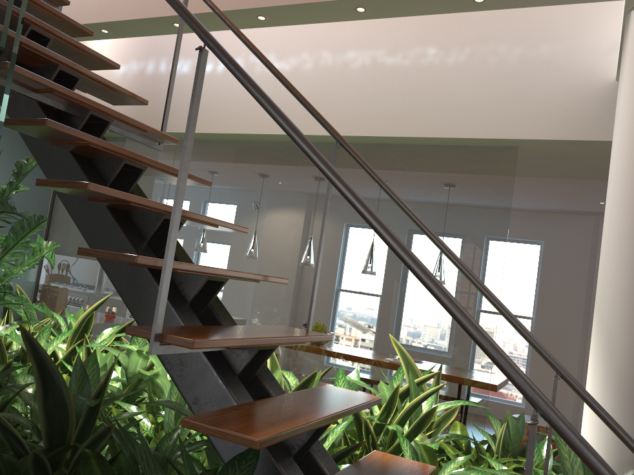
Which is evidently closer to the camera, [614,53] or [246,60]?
[614,53]

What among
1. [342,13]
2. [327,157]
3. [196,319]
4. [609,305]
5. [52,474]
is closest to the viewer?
[196,319]

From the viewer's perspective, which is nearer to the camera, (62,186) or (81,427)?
(62,186)

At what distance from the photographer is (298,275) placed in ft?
12.0

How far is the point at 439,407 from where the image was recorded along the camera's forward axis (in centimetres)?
264

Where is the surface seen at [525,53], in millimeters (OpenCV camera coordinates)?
(1123, -994, 3097)

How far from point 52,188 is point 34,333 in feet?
9.82

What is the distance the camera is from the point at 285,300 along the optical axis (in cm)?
367

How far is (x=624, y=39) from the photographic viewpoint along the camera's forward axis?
2.25 m

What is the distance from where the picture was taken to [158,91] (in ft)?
13.7

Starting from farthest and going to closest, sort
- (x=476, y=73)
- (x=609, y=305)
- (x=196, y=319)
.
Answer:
(x=476, y=73)
(x=609, y=305)
(x=196, y=319)

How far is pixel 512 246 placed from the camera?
25.1ft

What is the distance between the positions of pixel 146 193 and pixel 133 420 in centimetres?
204

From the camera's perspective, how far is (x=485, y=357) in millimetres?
3108

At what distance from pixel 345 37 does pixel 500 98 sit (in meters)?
1.06

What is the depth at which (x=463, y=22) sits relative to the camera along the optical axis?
3267 mm

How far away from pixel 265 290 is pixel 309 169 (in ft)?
2.75

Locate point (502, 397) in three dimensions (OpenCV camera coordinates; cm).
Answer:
(240, 207, 740)

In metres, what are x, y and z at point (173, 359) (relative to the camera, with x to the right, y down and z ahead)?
(-0.39, 0.33, 1.57)

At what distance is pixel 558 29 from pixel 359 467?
2541 millimetres

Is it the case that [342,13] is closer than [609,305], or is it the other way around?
[609,305]

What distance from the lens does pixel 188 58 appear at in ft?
13.4

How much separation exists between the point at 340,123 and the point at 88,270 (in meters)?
2.32
